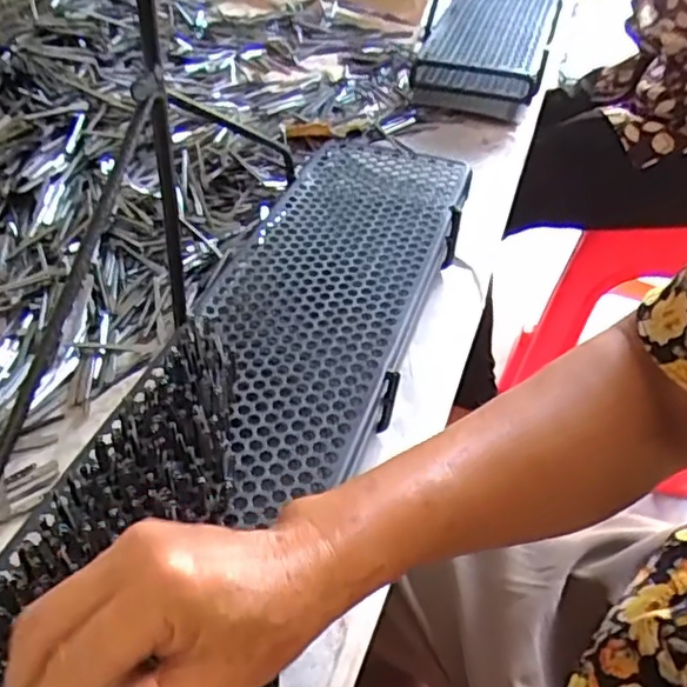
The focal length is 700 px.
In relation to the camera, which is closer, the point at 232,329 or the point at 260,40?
the point at 232,329

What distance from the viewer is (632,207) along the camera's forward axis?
99.7cm

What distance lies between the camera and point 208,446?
394mm

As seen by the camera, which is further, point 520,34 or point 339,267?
point 520,34

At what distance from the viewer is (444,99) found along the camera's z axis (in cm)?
90.4

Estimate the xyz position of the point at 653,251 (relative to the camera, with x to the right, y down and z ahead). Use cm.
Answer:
(44.7, -13.3, 104.9)

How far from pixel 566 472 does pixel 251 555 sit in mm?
161

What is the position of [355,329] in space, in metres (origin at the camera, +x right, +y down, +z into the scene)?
(0.008, -0.009, 0.484)

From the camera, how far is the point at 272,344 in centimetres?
47.3

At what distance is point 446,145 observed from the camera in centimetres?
86.2

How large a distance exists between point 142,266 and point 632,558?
43.6 cm

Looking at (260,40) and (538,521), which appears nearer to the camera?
(538,521)

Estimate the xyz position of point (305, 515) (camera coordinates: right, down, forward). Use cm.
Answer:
(-1.7, 7.4, 29.9)

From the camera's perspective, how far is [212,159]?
0.712 meters

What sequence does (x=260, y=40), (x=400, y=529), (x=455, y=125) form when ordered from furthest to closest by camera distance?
1. (x=260, y=40)
2. (x=455, y=125)
3. (x=400, y=529)

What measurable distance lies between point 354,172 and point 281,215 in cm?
10.1

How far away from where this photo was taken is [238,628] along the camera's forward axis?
238mm

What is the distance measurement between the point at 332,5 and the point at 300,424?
3.280ft

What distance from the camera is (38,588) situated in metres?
0.304

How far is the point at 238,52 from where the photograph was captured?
3.335ft

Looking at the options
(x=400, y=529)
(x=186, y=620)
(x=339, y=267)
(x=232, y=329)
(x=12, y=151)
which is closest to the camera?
(x=186, y=620)

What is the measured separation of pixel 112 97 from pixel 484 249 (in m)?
0.681

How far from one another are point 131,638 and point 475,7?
3.639ft
